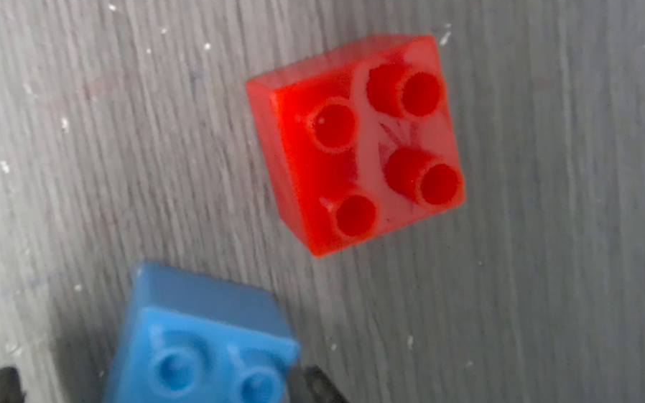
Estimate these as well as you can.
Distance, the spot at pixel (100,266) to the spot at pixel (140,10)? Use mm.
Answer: Around 52 millimeters
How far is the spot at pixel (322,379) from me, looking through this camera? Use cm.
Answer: Around 9.4 centimeters
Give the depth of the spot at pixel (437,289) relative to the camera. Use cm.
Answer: Around 13.2 centimeters
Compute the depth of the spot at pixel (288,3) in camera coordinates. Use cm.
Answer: Around 9.9 centimeters
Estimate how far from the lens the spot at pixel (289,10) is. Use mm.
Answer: Around 99 millimeters
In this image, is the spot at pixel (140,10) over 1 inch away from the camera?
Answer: Yes
